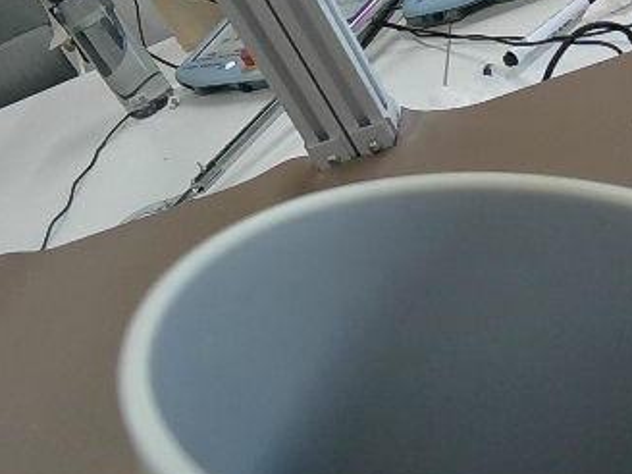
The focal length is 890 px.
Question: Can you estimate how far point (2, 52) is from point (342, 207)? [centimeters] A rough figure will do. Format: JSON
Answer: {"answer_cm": 246}

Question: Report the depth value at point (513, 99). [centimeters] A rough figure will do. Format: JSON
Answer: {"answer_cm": 58}

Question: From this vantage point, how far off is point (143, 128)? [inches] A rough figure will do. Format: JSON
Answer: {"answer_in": 46}

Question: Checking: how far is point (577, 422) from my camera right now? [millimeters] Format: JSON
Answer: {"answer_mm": 135}

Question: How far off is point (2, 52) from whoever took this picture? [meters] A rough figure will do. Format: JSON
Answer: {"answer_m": 2.39}

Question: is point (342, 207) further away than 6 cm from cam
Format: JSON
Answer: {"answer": true}

